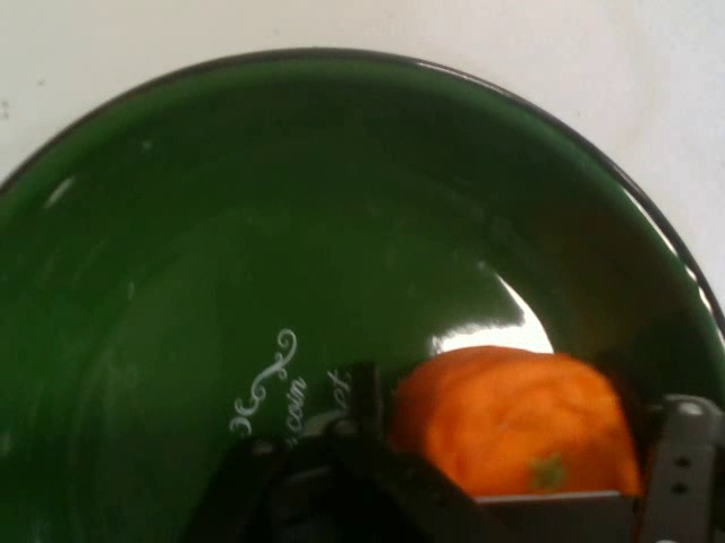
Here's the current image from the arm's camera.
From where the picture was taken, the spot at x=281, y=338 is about 0.204 meters away.
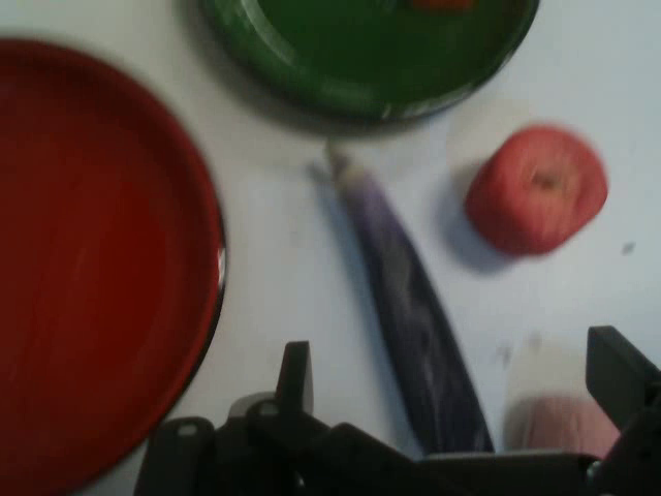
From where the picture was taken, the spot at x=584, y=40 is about 0.426 meters away.
